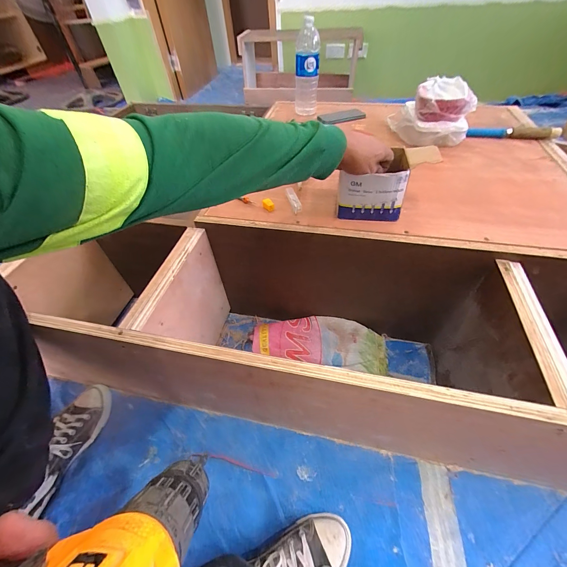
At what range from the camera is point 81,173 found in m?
0.200

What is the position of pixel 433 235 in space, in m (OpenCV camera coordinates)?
(0.284, -0.090, 0.512)

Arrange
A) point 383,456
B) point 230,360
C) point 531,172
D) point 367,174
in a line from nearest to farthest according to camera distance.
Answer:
point 230,360
point 367,174
point 383,456
point 531,172

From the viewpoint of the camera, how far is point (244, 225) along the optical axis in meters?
0.562

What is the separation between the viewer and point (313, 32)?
0.776m

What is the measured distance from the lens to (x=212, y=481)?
541mm

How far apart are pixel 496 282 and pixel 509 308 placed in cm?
6.0

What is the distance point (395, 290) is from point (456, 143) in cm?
44.5

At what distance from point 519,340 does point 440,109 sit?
57.4 cm

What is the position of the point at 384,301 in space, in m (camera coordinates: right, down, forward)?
(0.242, 0.044, 0.645)

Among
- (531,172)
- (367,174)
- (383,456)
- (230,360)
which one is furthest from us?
(531,172)

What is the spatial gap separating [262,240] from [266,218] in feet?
0.155

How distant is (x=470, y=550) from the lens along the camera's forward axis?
0.477 m

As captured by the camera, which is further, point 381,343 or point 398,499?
point 381,343

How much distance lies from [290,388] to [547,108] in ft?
7.389

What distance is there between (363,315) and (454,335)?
20.1 centimetres

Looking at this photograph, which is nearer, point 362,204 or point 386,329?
point 362,204

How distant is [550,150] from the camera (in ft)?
2.249

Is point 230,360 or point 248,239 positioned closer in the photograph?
point 230,360

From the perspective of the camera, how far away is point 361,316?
0.704 meters

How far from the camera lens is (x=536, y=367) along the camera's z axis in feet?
1.235

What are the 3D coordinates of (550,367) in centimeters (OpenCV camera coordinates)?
(35.7, 11.2, 36.3)

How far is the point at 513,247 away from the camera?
480 millimetres
